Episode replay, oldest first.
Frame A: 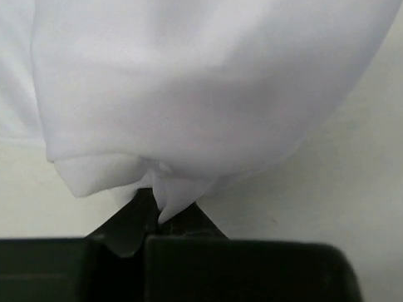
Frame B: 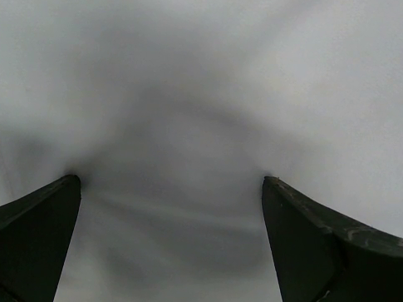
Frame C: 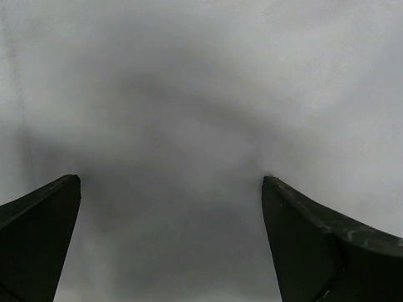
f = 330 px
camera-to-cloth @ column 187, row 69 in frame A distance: 131 mm
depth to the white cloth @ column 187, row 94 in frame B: 137 mm
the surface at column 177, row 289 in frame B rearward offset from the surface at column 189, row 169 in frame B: 23 mm
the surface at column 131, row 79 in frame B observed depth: 134 mm
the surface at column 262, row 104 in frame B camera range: 141 mm
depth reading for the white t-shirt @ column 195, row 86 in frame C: 140 mm
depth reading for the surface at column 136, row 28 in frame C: 132 mm
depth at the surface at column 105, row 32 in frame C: 132 mm
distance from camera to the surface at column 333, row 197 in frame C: 157 mm
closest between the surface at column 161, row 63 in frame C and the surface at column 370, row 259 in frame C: the surface at column 370, row 259 in frame C
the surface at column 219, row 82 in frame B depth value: 136 mm
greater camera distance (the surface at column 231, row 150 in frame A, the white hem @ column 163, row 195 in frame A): the surface at column 231, row 150 in frame A
